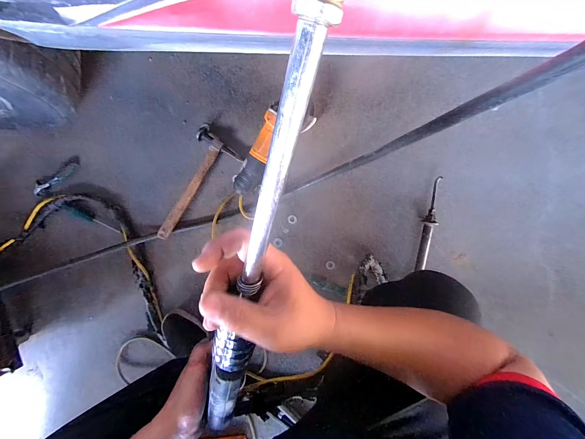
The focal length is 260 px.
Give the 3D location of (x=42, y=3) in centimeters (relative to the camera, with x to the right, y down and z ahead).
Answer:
(-22.4, -19.5, 23.2)

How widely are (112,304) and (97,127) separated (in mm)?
512

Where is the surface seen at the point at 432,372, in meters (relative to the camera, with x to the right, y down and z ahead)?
(0.145, 0.159, 0.267)

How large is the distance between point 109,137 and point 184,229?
330 millimetres

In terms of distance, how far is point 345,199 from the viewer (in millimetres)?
674

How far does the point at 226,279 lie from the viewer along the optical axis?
0.235m

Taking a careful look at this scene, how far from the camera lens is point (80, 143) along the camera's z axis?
2.342 feet

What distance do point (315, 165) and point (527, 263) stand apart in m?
0.577

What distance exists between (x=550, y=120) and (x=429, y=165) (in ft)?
0.870

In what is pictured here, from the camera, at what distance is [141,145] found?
2.351 ft

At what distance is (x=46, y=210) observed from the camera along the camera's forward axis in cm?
75.4

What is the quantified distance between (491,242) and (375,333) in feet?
1.830

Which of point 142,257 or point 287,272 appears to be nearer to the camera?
point 287,272

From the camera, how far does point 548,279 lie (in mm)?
628

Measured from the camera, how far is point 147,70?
703mm

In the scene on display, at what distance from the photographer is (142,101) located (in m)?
0.712

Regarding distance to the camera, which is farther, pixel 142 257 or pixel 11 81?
pixel 142 257

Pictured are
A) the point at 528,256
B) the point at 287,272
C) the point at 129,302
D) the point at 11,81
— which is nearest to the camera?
the point at 287,272

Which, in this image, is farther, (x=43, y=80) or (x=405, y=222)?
(x=405, y=222)

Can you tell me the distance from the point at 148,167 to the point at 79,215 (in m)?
0.250

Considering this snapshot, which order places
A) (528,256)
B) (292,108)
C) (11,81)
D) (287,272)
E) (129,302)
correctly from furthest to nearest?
1. (129,302)
2. (528,256)
3. (11,81)
4. (287,272)
5. (292,108)

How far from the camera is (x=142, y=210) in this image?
0.734 metres

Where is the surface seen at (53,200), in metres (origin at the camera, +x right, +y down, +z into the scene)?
(-0.692, -0.054, 0.747)
